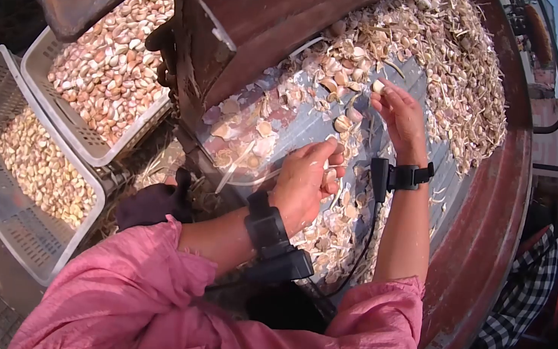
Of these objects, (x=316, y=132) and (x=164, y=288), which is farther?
(x=316, y=132)

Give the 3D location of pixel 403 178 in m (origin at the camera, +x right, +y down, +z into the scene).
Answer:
(0.187, 0.010, 0.311)

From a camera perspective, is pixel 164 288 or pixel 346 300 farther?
pixel 346 300

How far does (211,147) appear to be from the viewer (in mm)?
292

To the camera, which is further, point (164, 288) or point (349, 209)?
point (349, 209)

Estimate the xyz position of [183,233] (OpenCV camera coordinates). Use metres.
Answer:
(-0.098, 0.063, 0.224)

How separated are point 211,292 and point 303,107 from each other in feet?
1.808

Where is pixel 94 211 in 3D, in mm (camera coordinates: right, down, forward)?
(-335, 77, 328)

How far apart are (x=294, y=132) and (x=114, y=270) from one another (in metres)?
0.291

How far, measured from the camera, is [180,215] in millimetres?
283

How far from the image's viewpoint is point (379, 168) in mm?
342

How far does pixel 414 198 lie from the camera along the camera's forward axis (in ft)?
0.977

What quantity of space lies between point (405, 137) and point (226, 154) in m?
0.257

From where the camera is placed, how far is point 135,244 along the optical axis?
19.0cm

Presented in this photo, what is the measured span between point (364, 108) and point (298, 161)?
0.216 metres

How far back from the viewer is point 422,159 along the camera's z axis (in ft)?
0.971

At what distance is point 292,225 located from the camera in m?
0.238

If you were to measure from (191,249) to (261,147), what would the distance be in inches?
6.34

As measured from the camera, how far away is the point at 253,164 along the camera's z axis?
1.034ft

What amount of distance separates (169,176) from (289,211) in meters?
0.525

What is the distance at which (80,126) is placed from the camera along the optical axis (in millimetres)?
366
